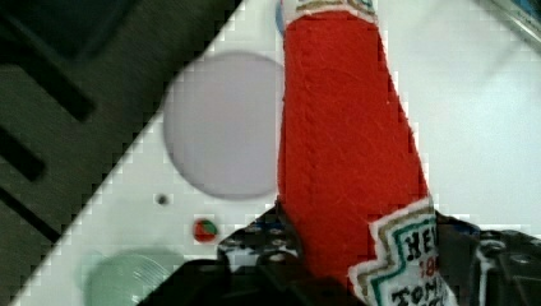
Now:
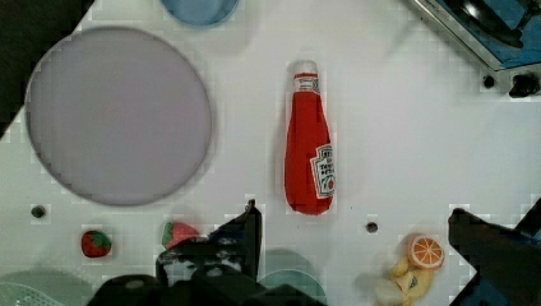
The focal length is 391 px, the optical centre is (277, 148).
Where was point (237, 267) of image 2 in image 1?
on the gripper
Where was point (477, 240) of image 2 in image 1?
on the gripper
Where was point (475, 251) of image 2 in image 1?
on the gripper
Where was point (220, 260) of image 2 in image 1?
on the gripper
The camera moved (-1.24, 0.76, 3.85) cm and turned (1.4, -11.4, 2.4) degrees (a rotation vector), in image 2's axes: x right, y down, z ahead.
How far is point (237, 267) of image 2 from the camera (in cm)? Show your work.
In image 1: it moves with the camera, so can't triangulate
Depth by eye ~ 10.5 cm
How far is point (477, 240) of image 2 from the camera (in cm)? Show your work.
In image 1: it moves with the camera, so can't triangulate
Depth by eye ~ 14.8 cm
